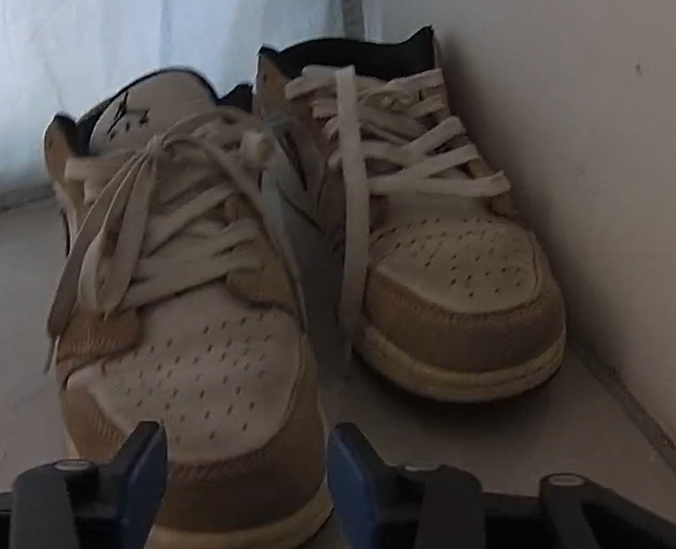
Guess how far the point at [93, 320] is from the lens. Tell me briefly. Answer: 20.1 cm or so.
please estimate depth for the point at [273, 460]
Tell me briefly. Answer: That's 17.1 cm.
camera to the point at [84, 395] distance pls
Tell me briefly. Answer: 18.8 cm, roughly.
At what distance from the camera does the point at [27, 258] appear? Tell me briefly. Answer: Roughly 35.0 cm.
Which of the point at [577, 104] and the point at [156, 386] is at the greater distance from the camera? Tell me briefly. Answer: The point at [577, 104] sits farther back.
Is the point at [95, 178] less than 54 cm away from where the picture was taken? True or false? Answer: true
